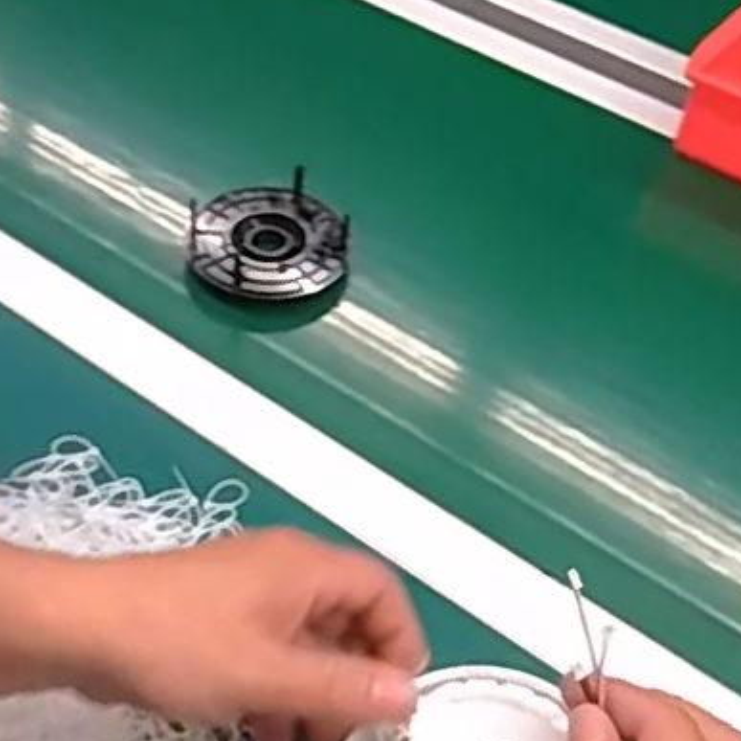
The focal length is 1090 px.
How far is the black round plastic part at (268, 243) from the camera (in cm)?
69.7
